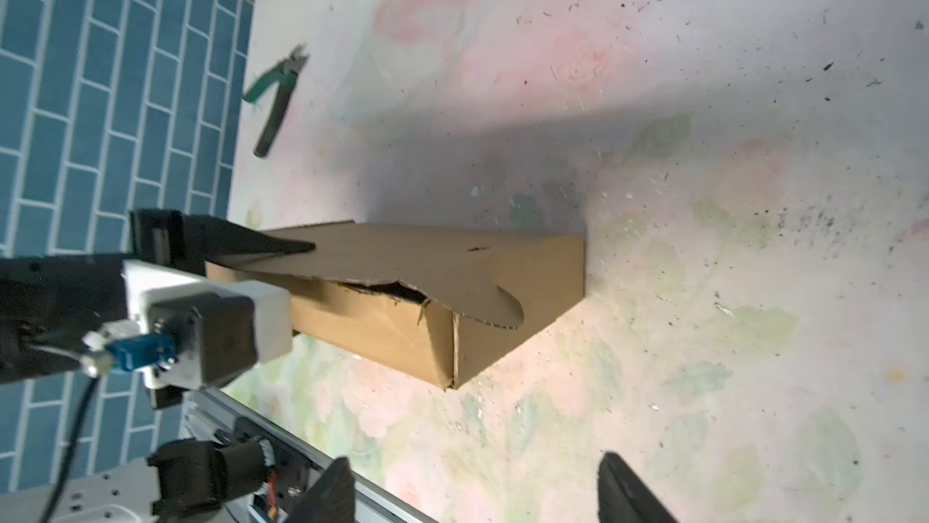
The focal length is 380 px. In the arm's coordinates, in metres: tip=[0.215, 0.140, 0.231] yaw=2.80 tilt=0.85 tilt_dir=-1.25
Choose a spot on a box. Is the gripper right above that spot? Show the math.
Box: at (428, 301)
Where the gripper would land: (646, 376)
Offset right in the image ≈ -0.049 m
Offset up in the image ≈ 0.043 m
Image right, in the arm's axes = (cos(yaw), sin(yaw)) = (cos(2.80), sin(2.80)) = (-0.942, 0.335)
Image up, in the arm's axes = (-sin(yaw), cos(yaw)) = (-0.335, -0.942)
Move = offset right × image right + offset up × image up = -0.049 × (-0.942, 0.335) + 0.043 × (-0.335, -0.942) = (0.032, -0.057) m
New position = tip + move = (0.215, 0.140) + (0.032, -0.057) = (0.247, 0.083) m
Distance to move = √(0.032² + (-0.057)²) = 0.065 m
Lined up (within 0.02 m)? 0.065 ≥ 0.02, so no
